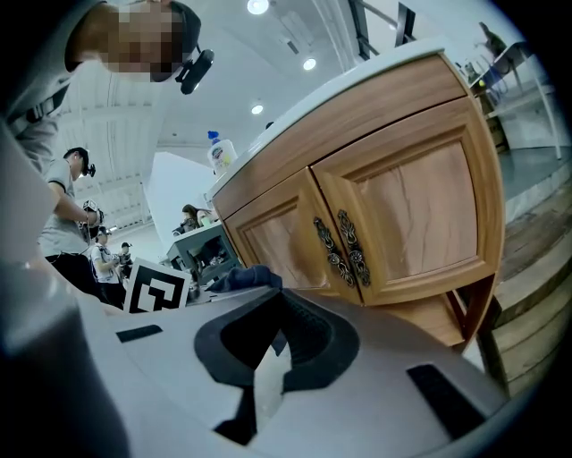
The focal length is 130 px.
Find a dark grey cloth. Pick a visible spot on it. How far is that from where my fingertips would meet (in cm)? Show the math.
Where the fingertips would meet: pixel (275, 288), depth ≈ 10.7 cm
Dark grey cloth: pixel (256, 275), depth ≈ 20.1 cm
Forward = object depth − fingertip depth = 20.1 − 10.7 = 9.4 cm
Right of the fingertips ≈ -3.4 cm
Down from the fingertips ≈ 2.6 cm
Distance = √(forward² + right² + down²) = √(9.4² + (-3.4)² + 2.6²) = 10.3 cm
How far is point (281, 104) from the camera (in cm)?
441.0
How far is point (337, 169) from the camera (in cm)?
17.9
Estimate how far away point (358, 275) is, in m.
0.21
